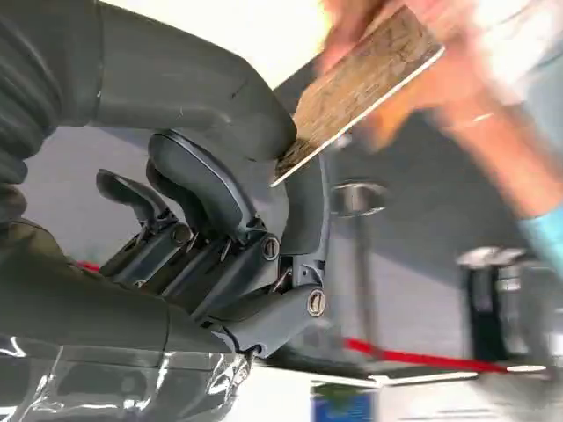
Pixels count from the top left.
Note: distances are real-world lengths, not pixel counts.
The distance of the spot at 59,193 from the spot at 427,287 is about 10ft.
The straight-line distance between the spot at 68,134 and the spot at 547,346 is 11ft.
The spot at 427,287 has a depth from the camera of 11ft.
Looking at the spot at 45,206 and the spot at 68,134, the camera sits closer to the spot at 68,134.
The 3D distance between the spot at 45,206 and the spot at 472,214 comes to 8ft.
Looking through the camera, the spot at 39,207 is about 8ft away.
The camera is separated from the spot at 472,214 by 7ft.
The range from the camera to the spot at 547,346 is 9ft.
